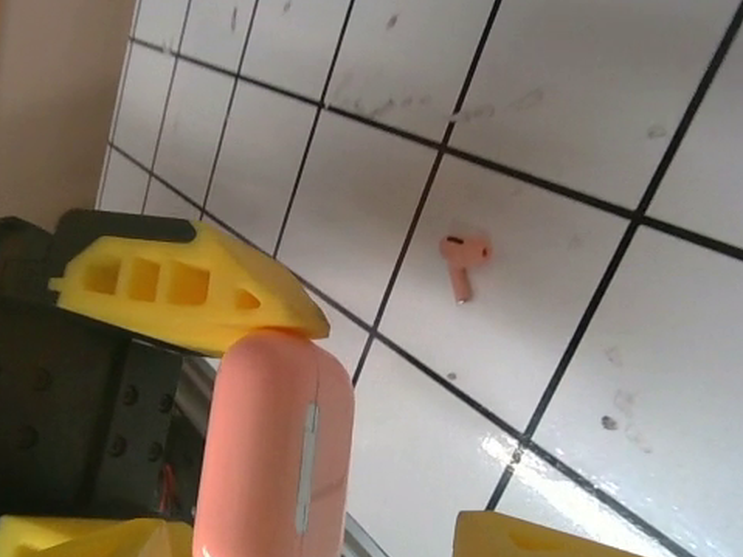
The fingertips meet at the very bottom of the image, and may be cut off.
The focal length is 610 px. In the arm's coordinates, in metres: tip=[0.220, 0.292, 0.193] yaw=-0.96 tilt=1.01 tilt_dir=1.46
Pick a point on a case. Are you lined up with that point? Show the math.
Case: at (273, 467)
Where the gripper would land if it went straight down: (715, 459)
Error right in the picture ≈ -0.024 m
Error up in the picture ≈ 0.009 m
Picture right, in the arm's axes = (cos(yaw), sin(yaw)) = (cos(-0.96), sin(-0.96)) = (0.574, -0.819)
Picture up, in the arm's axes = (-sin(yaw), cos(yaw)) = (0.819, 0.574)
Move = error right × picture right + error up × picture up = -0.024 × (0.574, -0.819) + 0.009 × (0.819, 0.574) = (-0.006, 0.025) m
Target = tip + move = (0.220, 0.292) + (-0.006, 0.025) = (0.214, 0.317) m
Distance to move = √((-0.006)² + 0.025²) = 0.026 m
Lined up (within 0.02 m)? 0.026 ≥ 0.02, so no
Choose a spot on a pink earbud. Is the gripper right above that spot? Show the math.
Pink earbud: at (464, 266)
Where the gripper would land if it went straight down: (715, 459)
Error right in the picture ≈ -0.087 m
Error up in the picture ≈ 0.081 m
Picture right, in the arm's axes = (cos(yaw), sin(yaw)) = (cos(-0.96), sin(-0.96)) = (0.574, -0.819)
Picture up, in the arm's axes = (-sin(yaw), cos(yaw)) = (0.819, 0.574)
Move = error right × picture right + error up × picture up = -0.087 × (0.574, -0.819) + 0.081 × (0.819, 0.574) = (0.016, 0.118) m
Target = tip + move = (0.220, 0.292) + (0.016, 0.118) = (0.236, 0.410) m
Distance to move = √(0.016² + 0.118²) = 0.119 m
Lined up (within 0.02 m)? 0.119 ≥ 0.02, so no
